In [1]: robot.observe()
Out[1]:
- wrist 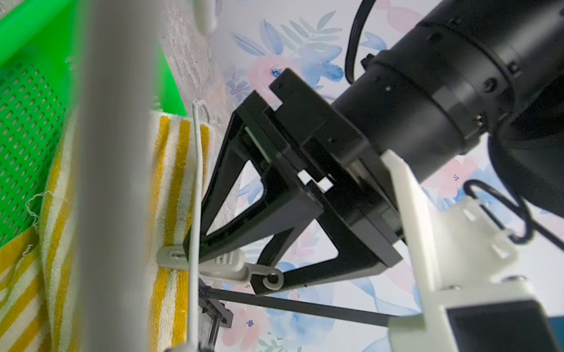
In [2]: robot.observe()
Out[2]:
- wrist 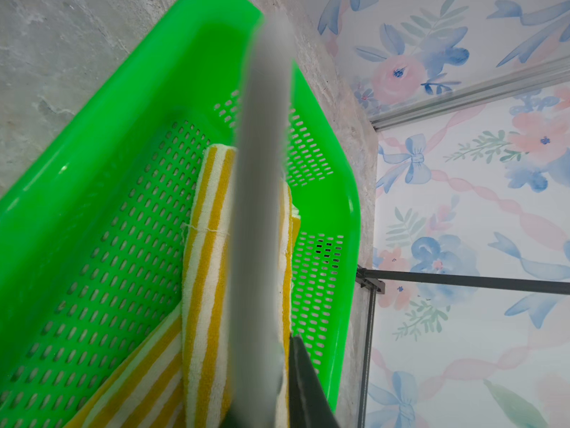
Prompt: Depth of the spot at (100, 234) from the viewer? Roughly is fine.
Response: Roughly 167 millimetres from the viewpoint.

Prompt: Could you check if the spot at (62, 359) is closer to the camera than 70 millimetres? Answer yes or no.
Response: no

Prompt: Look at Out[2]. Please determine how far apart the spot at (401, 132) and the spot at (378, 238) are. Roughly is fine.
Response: Somewhere around 302 millimetres.

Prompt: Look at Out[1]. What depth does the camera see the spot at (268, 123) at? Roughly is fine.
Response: Maybe 168 millimetres.

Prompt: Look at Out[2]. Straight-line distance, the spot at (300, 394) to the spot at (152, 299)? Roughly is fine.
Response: Estimated: 168 millimetres.

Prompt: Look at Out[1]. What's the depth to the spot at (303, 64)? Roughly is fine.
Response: It's about 761 millimetres away.

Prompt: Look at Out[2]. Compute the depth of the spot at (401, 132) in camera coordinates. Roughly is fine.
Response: 708 millimetres from the camera.

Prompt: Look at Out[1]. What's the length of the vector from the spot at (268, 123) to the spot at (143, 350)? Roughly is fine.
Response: The distance is about 110 millimetres.

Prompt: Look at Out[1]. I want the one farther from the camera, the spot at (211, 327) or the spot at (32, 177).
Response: The spot at (211, 327) is further away.

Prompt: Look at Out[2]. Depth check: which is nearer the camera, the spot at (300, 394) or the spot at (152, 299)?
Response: The spot at (300, 394).

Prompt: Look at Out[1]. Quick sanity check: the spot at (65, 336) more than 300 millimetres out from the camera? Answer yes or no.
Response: no

